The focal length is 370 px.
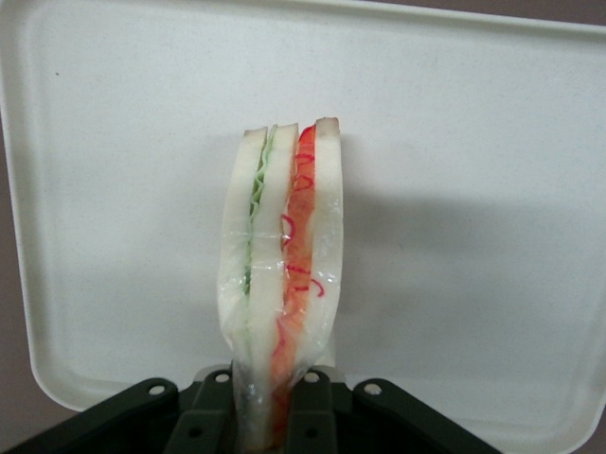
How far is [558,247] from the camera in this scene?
22.3 centimetres

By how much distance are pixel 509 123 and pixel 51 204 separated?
276 mm

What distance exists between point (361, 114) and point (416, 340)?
0.149 m

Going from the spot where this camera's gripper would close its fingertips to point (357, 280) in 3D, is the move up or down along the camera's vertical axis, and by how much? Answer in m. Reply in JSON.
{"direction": "up", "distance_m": 0.022}

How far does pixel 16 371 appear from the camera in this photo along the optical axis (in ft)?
0.849

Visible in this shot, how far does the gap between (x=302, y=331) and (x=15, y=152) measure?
0.679 ft

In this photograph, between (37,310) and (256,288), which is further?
(37,310)

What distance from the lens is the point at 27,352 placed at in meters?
0.254

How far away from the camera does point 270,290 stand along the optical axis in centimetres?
13.4

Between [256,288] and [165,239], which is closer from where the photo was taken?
[256,288]

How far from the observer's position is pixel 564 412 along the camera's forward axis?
0.834 ft

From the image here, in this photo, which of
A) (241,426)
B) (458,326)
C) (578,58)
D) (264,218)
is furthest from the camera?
(458,326)

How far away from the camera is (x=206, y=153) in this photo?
21.4 centimetres

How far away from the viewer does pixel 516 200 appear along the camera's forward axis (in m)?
0.217

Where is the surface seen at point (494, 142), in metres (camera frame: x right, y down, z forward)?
(0.108, -0.051, 0.208)

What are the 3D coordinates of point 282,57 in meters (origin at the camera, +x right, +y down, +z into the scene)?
(-0.013, -0.095, 0.200)

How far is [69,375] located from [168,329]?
82 millimetres

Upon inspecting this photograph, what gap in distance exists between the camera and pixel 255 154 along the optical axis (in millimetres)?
165

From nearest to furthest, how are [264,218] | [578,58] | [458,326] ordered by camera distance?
[264,218] → [578,58] → [458,326]

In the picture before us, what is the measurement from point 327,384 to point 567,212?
7.52 inches

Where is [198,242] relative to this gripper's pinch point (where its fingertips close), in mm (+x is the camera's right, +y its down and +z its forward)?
(-55, -46, 65)

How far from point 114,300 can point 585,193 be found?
0.300 meters

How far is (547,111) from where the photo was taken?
0.666 feet

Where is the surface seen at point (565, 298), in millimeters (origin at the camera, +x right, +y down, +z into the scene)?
(166, 42, 232)

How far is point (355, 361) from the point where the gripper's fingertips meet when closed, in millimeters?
103

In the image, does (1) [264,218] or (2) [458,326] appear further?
(2) [458,326]

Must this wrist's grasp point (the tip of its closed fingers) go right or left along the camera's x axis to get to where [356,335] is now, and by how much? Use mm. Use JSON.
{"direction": "right", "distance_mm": 46}
